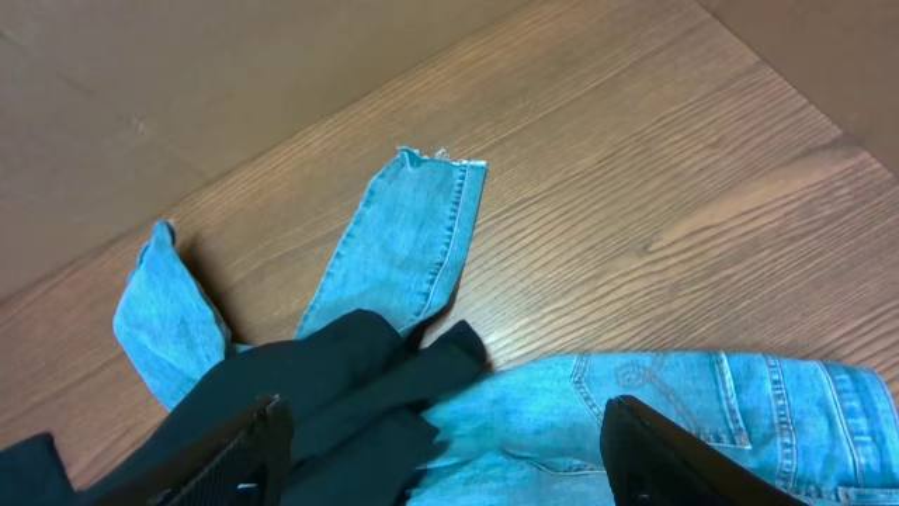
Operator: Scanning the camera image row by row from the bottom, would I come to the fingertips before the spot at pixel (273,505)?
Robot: No.
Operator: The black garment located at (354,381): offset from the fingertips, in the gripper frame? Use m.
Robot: Shift 0.087 m to the left, 0.217 m down and 0.265 m forward.
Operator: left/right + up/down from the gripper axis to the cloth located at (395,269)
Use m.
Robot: The sideways and vertical offset from the gripper's axis to the cloth located at (395,269) is 0.061 m to the left and 0.167 m down.
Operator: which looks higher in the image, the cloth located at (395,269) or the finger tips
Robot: The cloth located at (395,269) is higher in the image.
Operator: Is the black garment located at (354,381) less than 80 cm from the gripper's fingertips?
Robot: yes
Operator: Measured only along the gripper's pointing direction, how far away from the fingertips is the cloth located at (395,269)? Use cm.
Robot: Something like 40.0 cm.
